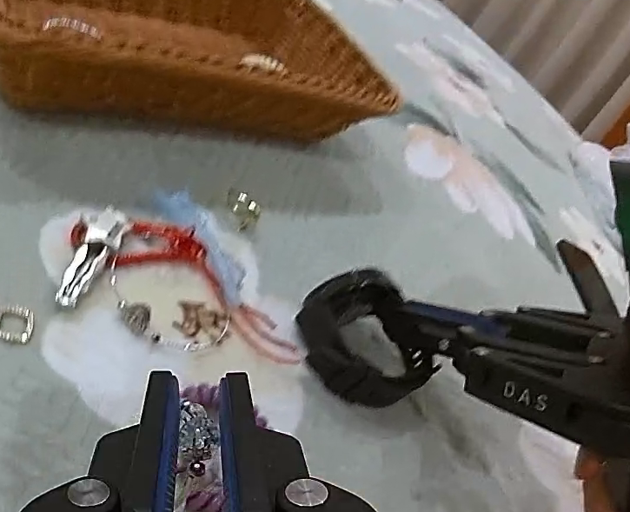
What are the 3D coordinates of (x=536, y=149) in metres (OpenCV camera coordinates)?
(0.375, -0.171, 0.829)

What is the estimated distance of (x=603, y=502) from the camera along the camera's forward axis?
20.3 cm

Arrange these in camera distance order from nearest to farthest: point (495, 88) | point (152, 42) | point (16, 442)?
point (16, 442) < point (152, 42) < point (495, 88)

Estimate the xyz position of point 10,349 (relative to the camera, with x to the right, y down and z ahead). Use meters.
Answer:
(-0.110, 0.035, 0.172)

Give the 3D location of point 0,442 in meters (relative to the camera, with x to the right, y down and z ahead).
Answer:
(-0.102, 0.064, 0.149)

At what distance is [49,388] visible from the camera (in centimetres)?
17.2

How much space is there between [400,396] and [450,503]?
0.062 meters

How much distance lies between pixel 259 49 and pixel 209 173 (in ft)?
0.650

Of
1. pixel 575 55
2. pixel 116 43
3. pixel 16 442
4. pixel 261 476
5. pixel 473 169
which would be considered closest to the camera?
pixel 261 476

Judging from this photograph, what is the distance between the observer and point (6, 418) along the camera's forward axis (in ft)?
0.509

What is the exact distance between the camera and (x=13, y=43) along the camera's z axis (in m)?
0.198

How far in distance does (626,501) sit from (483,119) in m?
0.635

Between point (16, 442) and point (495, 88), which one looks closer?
point (16, 442)

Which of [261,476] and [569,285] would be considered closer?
[261,476]

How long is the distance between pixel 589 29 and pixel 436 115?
150.2cm

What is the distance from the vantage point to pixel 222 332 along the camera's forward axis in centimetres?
23.5

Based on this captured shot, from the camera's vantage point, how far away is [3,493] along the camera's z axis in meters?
0.139

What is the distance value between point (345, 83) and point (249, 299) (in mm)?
221

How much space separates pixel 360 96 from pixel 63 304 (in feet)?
0.754

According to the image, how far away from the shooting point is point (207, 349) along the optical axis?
0.733ft

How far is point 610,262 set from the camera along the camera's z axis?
2.197ft

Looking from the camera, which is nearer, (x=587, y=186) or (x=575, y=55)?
(x=587, y=186)

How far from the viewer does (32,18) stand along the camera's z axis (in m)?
0.303
